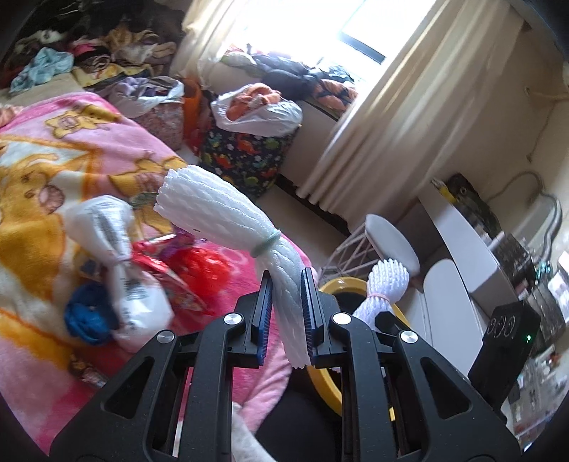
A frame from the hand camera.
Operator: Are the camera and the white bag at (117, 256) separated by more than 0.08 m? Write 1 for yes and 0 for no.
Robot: 1
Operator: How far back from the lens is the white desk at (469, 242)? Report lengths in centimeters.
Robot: 62.2 cm
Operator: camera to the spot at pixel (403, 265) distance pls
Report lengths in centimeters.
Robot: 77.8 cm
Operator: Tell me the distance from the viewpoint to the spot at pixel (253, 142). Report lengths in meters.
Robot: 1.064 m
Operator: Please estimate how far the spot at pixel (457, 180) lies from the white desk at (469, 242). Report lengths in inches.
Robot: 28.7 in
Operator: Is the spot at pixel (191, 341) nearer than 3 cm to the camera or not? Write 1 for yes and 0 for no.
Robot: 0
